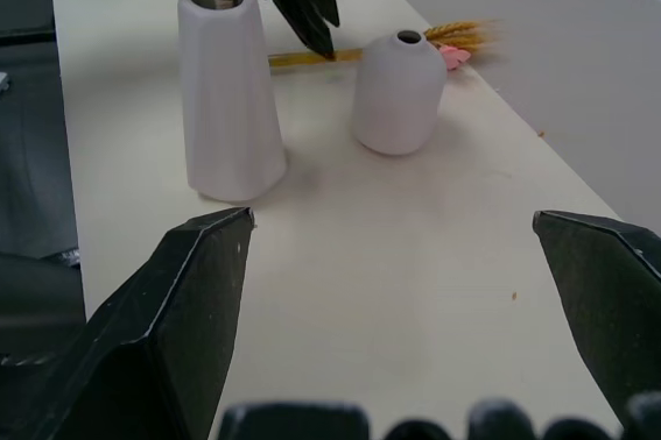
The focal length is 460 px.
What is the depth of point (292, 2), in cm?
32.5
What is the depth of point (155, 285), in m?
0.064
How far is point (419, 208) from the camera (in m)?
0.336
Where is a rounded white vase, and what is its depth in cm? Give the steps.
Pixel: (237, 162)
Opposite edges: (182, 96), (272, 89)
Span in the image = √((272 − 182)² + (96 − 89)²) = 90 px
Physical span ≈ 5.4 cm
Distance = focal length × physical span ÷ span in the image = 460 × 5.4 ÷ 90 = 27.6 cm
